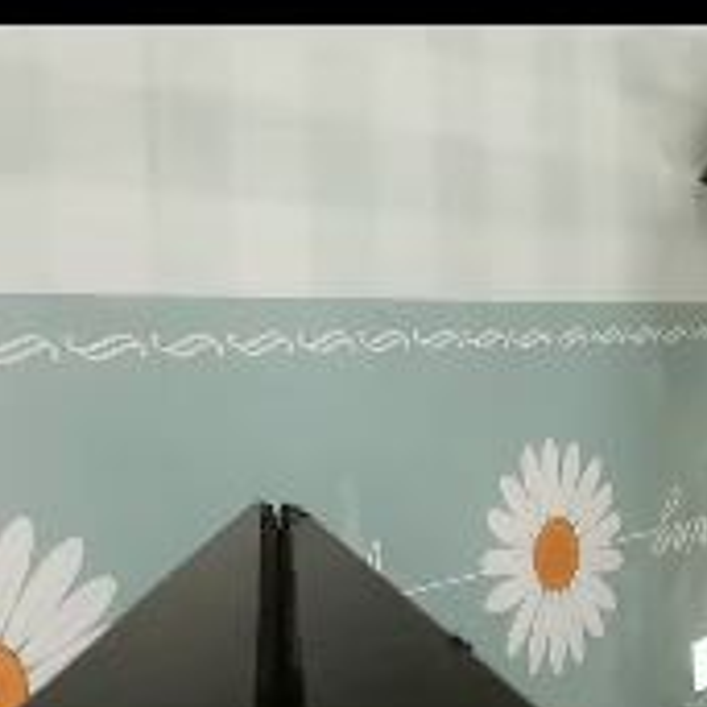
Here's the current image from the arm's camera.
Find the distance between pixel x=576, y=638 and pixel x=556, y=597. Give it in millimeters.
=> About 29 mm, straight-line.
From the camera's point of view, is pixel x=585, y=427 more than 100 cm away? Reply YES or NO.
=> NO.
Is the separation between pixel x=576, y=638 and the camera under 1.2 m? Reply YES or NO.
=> YES.
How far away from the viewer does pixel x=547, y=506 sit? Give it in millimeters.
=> The camera is 510 mm from pixel x=547, y=506.
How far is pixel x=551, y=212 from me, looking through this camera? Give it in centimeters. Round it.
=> It's roughly 52 cm from the lens.
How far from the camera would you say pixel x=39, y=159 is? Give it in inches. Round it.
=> It's roughly 13 in from the lens.
